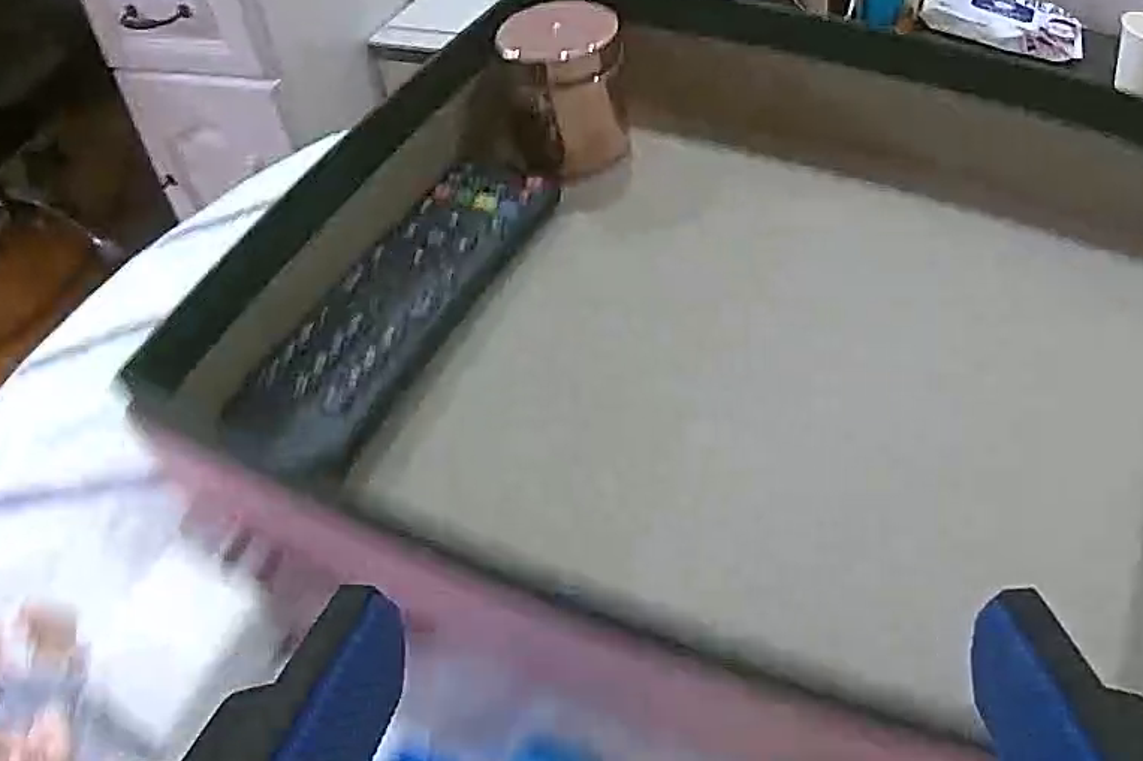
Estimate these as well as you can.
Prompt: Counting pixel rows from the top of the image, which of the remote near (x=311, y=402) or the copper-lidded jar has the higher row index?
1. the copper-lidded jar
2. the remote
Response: 2

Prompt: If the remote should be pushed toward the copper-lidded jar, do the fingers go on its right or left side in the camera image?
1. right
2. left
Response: 2

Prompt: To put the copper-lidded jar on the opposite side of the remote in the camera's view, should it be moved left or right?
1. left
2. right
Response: 1

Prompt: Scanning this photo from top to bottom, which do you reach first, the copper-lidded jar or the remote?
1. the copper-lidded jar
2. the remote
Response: 1

